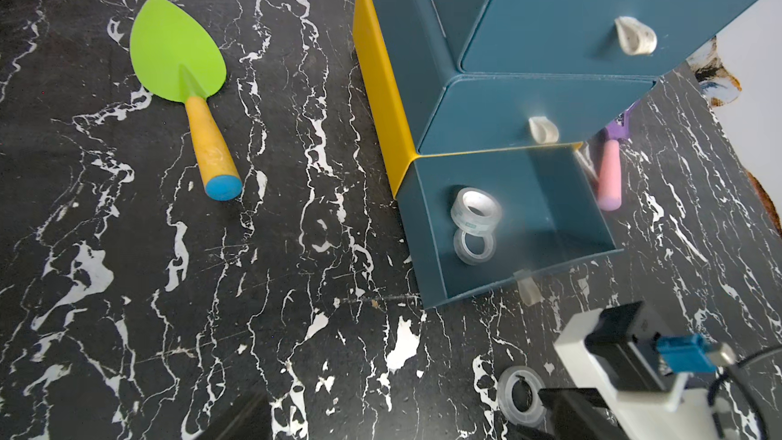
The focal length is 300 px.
What distance lies between the bottom drawer at column 551, row 231 and the tips of the gripper? Answer in centimetres. Answer in a sentence. Right now, the bottom drawer at column 551, row 231 is 29.9 centimeters from the gripper tips.
Left or right of the gripper: the green plastic trowel? Answer in a sentence. Compared with the jaws, the green plastic trowel is off to the left.
How far away along the pointing direction is the green plastic trowel from the gripper fingertips? Answer in centimetres. Answer in a sentence. The forward offset of the green plastic trowel from the gripper's fingertips along the approach axis is 25.8 centimeters.
